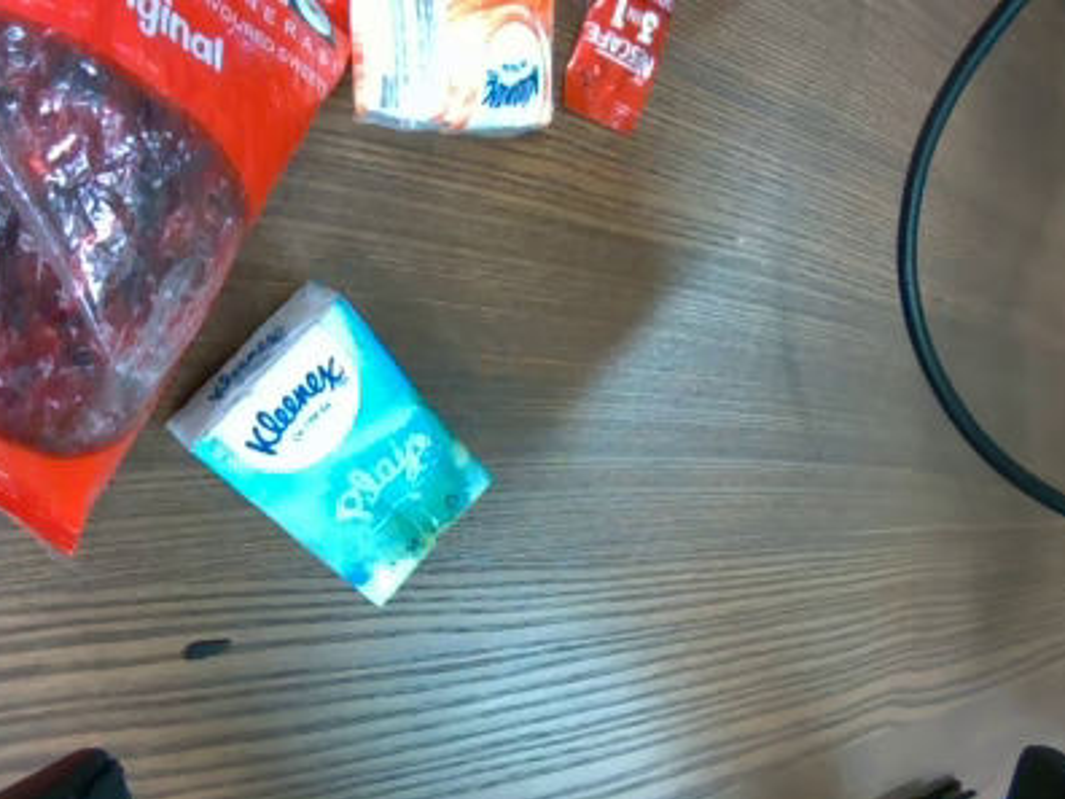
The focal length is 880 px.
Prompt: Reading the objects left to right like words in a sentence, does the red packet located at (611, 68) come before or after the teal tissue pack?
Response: after

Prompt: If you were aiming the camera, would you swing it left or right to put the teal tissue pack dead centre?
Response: left

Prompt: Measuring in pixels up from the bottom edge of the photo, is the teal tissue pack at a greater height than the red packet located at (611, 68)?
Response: no

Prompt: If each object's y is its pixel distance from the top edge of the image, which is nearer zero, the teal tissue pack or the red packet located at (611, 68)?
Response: the red packet

